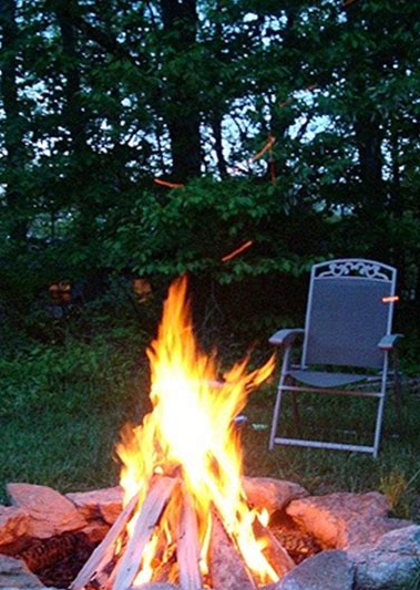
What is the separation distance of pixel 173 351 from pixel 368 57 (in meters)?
3.83

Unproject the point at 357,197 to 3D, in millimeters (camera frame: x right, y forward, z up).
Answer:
(1211, 7506, 801)

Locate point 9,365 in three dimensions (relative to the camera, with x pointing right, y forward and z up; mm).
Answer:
(-1351, 6079, -478)

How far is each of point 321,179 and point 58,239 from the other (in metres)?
2.38

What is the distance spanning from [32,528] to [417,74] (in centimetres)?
442

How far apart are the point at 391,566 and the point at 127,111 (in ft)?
16.2

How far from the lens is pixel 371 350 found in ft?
15.7

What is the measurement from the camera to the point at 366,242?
727 centimetres

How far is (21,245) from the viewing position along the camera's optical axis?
7.38m

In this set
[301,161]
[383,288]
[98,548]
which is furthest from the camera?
[301,161]

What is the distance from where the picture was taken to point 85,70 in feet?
23.3

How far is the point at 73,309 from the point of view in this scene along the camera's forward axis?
7.56 m

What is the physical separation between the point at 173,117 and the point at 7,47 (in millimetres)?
1408

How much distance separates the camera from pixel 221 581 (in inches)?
103

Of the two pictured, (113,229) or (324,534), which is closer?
(324,534)

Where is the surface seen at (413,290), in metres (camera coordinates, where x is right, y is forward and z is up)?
(2.04, 9.14, 0.04)

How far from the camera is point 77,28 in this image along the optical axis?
7287 mm

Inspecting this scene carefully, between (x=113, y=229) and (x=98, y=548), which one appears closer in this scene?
(x=98, y=548)

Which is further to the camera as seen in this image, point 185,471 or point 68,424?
point 68,424

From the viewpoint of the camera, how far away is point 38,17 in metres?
7.11

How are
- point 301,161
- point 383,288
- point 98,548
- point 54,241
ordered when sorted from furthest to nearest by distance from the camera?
point 54,241, point 301,161, point 383,288, point 98,548

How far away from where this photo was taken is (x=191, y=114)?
6950mm

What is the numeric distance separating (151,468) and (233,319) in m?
4.39
